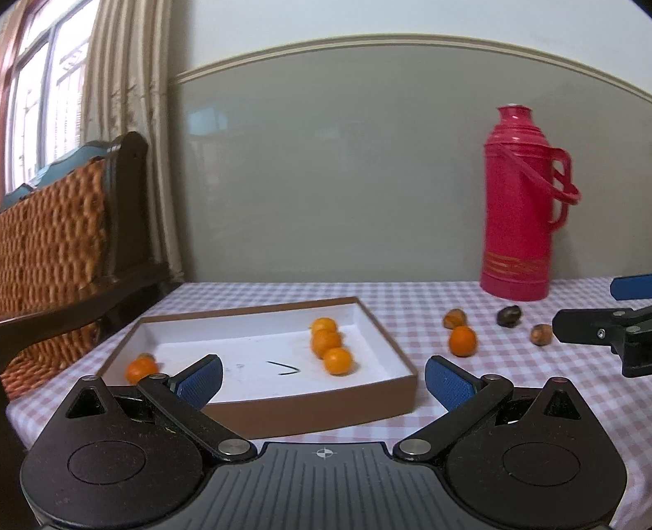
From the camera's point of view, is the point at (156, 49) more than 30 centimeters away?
yes

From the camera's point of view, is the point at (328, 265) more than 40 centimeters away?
yes

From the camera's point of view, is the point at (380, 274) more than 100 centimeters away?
no

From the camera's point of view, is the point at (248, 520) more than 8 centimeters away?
no

